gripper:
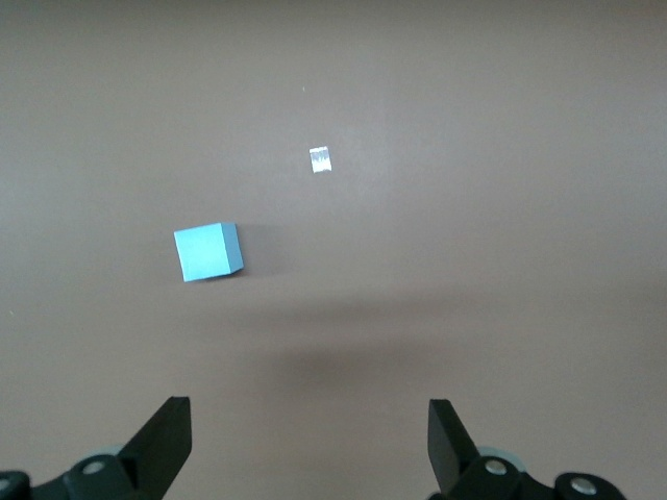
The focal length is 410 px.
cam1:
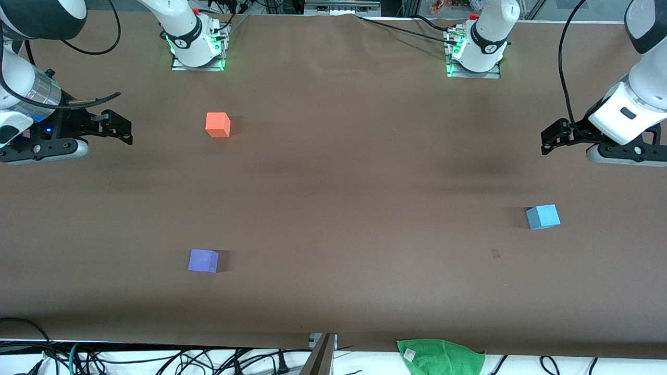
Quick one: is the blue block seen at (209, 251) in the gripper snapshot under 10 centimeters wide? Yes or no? Yes.
